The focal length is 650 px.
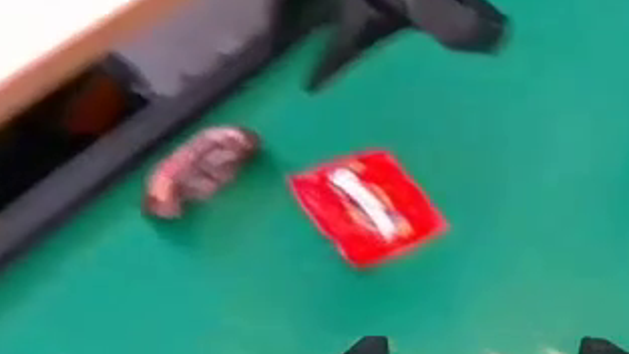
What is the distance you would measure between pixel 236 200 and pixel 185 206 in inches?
1.26

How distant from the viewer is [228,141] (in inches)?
17.29

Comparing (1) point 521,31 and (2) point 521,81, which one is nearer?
(2) point 521,81

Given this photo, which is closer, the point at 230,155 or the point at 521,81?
the point at 230,155

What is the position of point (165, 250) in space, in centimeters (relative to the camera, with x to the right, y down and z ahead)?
(-9.0, 4.6, 41.6)

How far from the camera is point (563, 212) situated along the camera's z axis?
41.7 centimetres

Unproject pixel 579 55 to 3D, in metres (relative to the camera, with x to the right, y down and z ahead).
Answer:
(0.216, -0.099, 0.520)

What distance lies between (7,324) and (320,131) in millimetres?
231

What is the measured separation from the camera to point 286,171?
1.483 feet

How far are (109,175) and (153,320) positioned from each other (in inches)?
4.37

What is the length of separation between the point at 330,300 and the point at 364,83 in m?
0.19

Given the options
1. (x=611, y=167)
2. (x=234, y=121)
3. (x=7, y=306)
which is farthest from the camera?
(x=234, y=121)

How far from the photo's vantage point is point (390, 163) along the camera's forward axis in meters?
0.45

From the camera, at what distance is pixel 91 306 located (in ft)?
1.29

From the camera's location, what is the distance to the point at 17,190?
0.92 m

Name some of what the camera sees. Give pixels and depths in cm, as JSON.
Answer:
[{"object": "dark brown bar", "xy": [197, 171], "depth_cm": 43.0}]

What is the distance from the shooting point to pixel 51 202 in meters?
0.43

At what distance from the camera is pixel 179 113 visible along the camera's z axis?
1.569 feet
